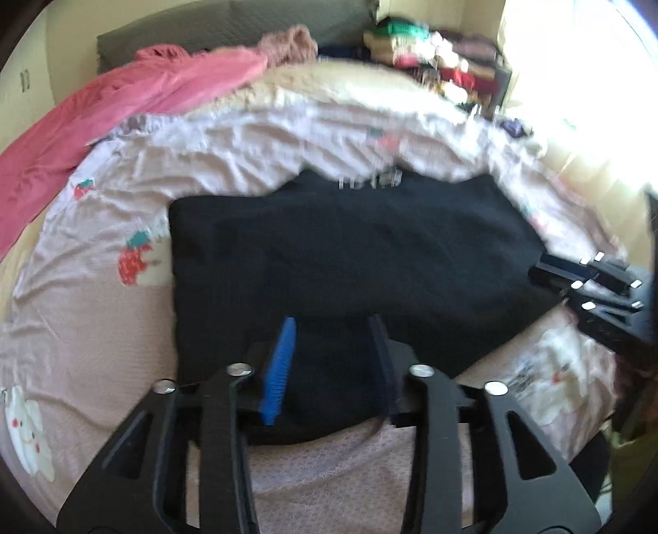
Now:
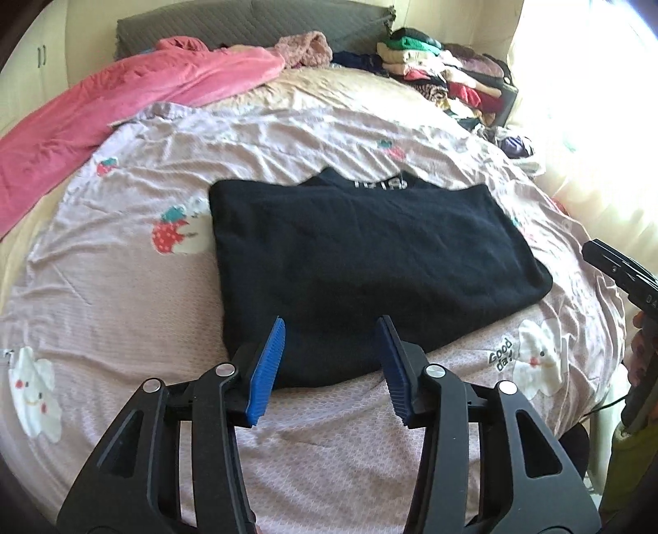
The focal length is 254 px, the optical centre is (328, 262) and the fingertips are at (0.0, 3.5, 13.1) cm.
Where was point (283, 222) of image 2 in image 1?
[252, 240]
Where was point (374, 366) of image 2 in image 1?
[365, 414]
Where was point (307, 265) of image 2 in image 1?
[282, 292]
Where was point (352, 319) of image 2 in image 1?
[337, 355]
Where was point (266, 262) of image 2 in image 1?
[233, 291]
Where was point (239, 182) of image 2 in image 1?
[201, 197]
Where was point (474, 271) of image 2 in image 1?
[484, 279]
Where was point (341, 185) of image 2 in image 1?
[323, 189]
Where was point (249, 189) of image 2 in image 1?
[213, 204]
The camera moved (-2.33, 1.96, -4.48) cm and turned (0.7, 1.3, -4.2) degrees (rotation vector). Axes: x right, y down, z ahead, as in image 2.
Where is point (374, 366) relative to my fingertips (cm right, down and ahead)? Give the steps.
Match in image 1: (365, 414)
Lens distortion: too large to triangulate
Depth by eye ≈ 18.4 cm
Right of the camera ≈ 3.6 cm
Down from the camera ≈ 8.1 cm
From the fingertips = (right, down, depth) - fingertips = (3.6, 8.1, 18.4) - (0.0, 3.5, 13.1) = (3.6, 4.6, 5.3) cm
Between the fingers? no
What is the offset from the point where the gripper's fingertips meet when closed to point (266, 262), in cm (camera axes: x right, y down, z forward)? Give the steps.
Match in image 1: (233, 291)
Lens distortion: too large to triangulate
Depth by eye ≈ 20.6 cm
Right of the camera = (x - centre x) * depth / focal length = (266 - 328) * 20.6 / 254 = -5.0 cm
Down from the camera = (y - centre y) * depth / focal length = (262 - 262) * 20.6 / 254 = 0.0 cm
From the fingertips = (right, down, depth) - fingertips = (-5.0, 0.0, 20.6) - (0.0, 3.5, 13.1) = (-5.0, -3.5, 7.5) cm
Between the fingers? no
